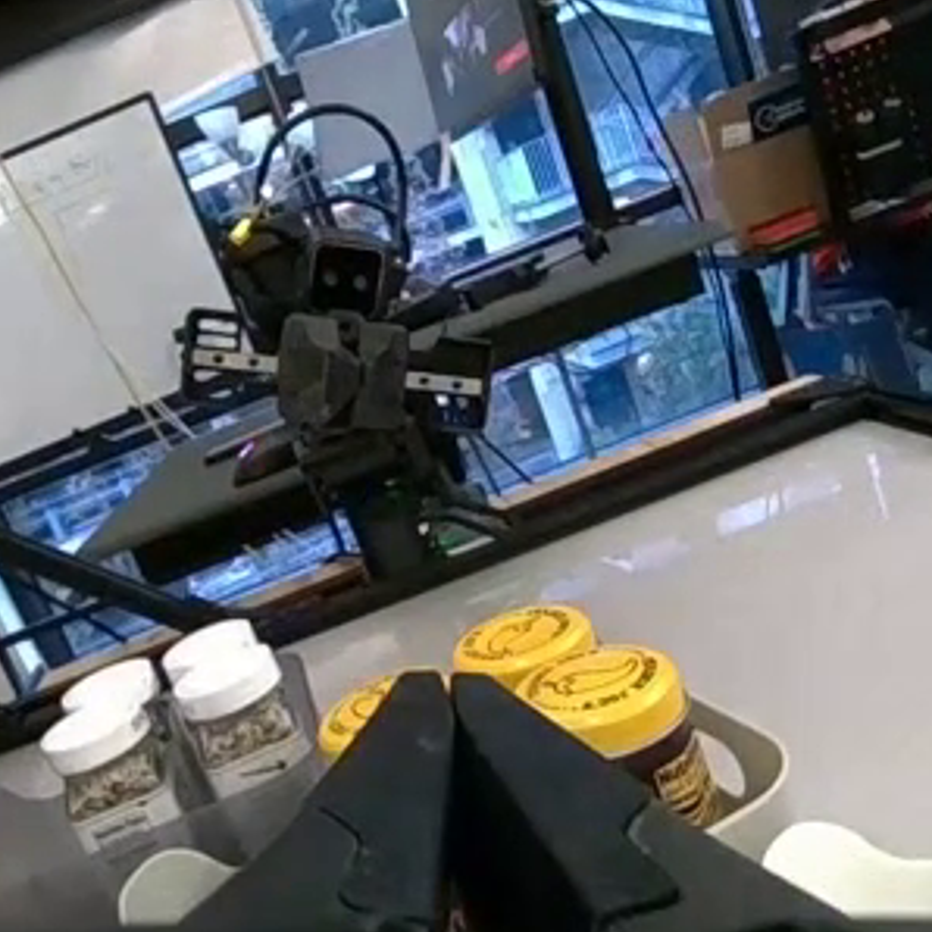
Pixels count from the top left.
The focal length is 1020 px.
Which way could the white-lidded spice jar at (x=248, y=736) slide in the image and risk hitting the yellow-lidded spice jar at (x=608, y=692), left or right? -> right
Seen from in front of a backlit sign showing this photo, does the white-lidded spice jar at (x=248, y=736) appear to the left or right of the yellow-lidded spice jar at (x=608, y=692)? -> left
